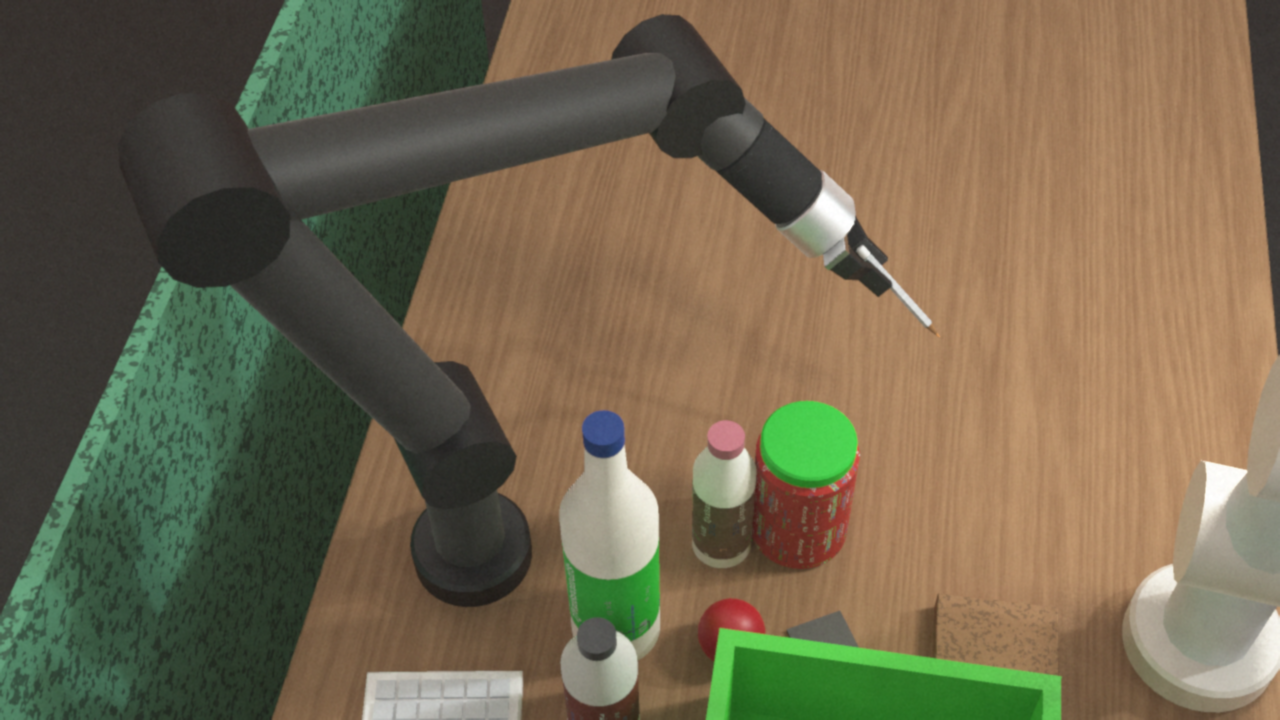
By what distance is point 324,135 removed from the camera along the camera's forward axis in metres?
0.976

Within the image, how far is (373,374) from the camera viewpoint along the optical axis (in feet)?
3.577

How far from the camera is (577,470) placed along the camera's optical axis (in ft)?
4.740

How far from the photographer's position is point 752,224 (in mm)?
1623

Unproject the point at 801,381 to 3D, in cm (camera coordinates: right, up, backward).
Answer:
(15.5, -2.1, -150.1)

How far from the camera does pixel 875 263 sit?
135.9 centimetres

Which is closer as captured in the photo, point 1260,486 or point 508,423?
point 1260,486

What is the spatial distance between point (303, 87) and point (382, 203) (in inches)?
14.01

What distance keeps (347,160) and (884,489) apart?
0.649 metres

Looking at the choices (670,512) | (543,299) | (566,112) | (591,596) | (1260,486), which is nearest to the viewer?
(1260,486)

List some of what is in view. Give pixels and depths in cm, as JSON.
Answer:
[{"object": "bottle", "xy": [611, 539], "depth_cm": 117.0}]

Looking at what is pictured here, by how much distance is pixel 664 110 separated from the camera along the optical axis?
121.4cm

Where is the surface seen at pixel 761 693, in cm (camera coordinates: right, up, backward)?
(9.8, -26.9, -126.1)

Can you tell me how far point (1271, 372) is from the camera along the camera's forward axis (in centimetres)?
102.1

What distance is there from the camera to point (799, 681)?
1.233 metres

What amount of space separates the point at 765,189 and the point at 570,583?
357 mm

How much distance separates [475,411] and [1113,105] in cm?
88.2

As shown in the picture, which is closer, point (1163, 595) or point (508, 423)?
point (1163, 595)
